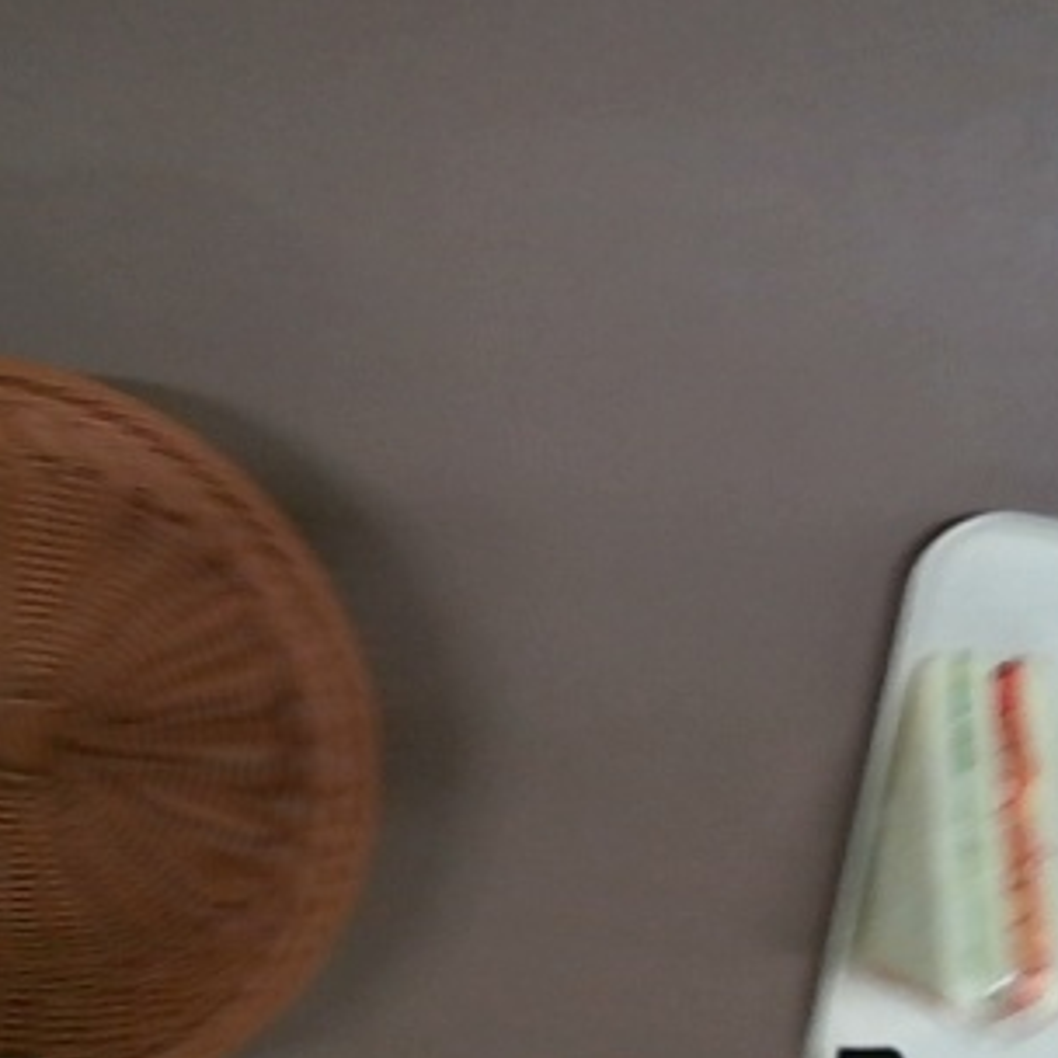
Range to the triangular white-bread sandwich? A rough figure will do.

Estimated at 49 cm.

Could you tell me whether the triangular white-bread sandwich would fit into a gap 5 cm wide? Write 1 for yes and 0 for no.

0

